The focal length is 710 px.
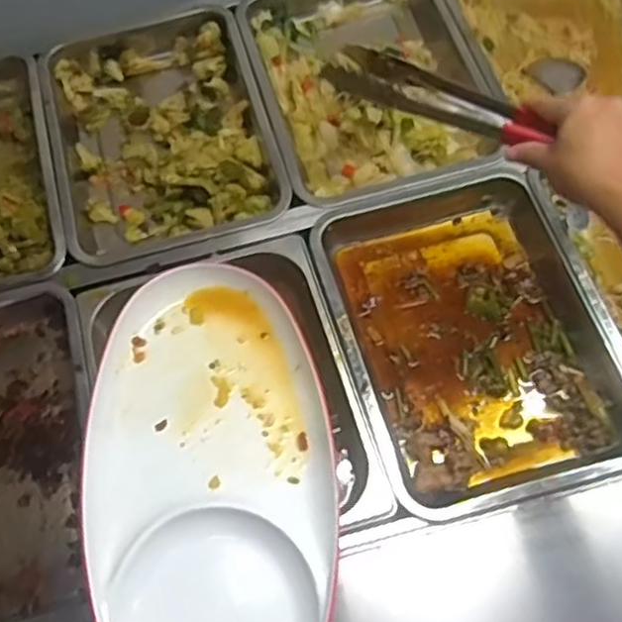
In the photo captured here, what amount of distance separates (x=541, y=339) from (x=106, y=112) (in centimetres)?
60.5

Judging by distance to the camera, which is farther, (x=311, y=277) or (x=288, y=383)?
(x=311, y=277)

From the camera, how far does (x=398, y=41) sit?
0.953m

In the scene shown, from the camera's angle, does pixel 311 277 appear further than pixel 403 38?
No

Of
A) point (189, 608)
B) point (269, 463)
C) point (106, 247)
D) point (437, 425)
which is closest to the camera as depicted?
point (189, 608)

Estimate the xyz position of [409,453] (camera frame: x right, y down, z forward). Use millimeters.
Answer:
(98, 144, 722)

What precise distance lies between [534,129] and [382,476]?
34.0 centimetres

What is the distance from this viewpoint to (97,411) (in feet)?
1.705

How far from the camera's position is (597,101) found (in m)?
0.553

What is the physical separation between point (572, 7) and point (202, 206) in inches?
22.82

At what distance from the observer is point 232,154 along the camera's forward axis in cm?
84.7

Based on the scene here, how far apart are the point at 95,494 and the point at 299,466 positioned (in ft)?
0.488

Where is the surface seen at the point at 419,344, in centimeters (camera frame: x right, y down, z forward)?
(11.6, 3.7, 78.0)

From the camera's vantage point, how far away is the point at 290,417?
0.549 m

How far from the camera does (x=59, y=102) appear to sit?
0.910m

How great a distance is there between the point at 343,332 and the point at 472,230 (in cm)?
21.4

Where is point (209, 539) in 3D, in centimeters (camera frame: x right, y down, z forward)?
(-7.1, 15.8, 48.4)

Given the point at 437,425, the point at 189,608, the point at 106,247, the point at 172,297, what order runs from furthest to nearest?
the point at 106,247
the point at 437,425
the point at 172,297
the point at 189,608

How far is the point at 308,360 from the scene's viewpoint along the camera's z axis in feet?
1.823

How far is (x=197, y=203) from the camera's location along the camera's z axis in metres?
0.828

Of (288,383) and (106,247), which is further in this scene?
(106,247)

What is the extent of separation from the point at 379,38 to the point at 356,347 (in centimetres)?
46.4

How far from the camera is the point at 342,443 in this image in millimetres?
725
